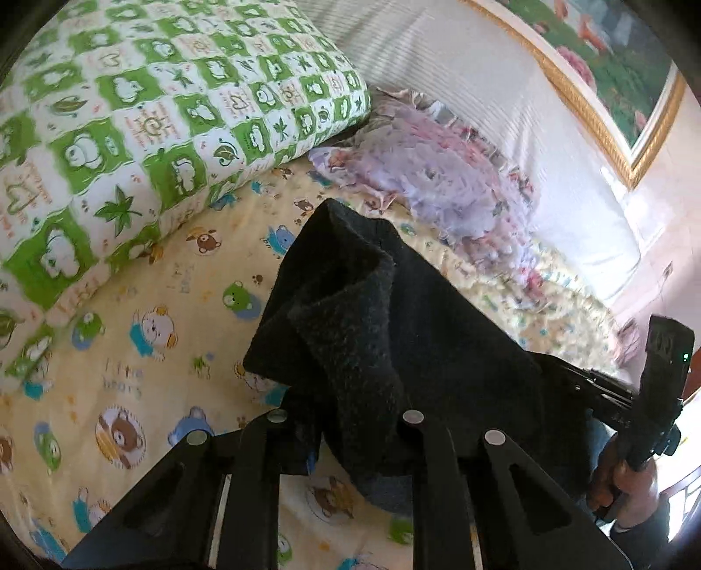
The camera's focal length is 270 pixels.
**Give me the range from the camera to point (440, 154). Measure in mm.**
360 mm.

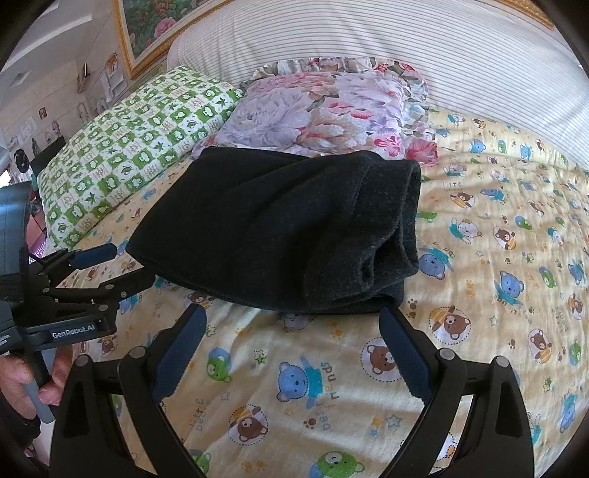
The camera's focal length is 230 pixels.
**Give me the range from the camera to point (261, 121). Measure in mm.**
370 mm.

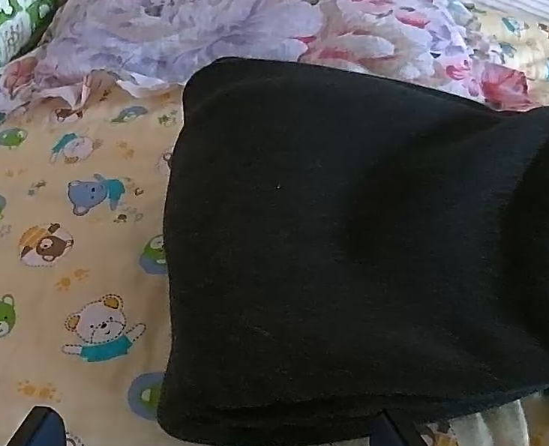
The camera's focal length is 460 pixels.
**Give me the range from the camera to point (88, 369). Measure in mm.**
164 mm.

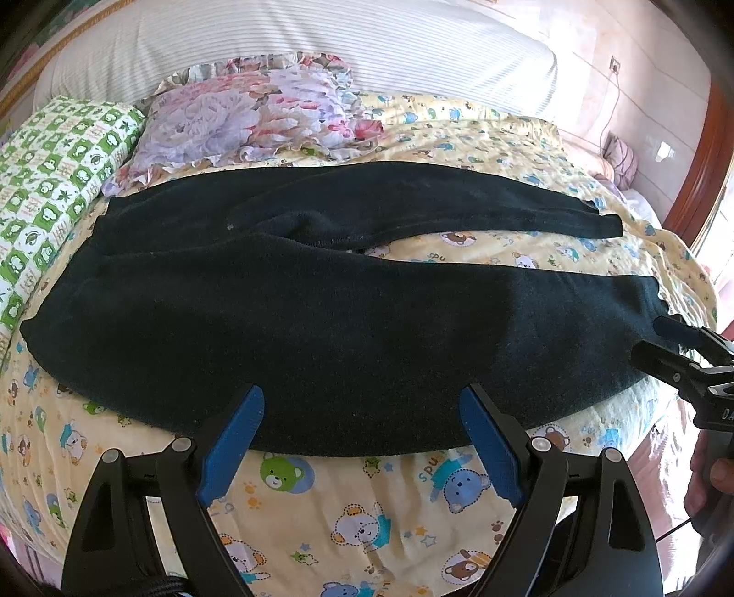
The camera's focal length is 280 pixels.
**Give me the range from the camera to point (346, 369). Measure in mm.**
157 mm.

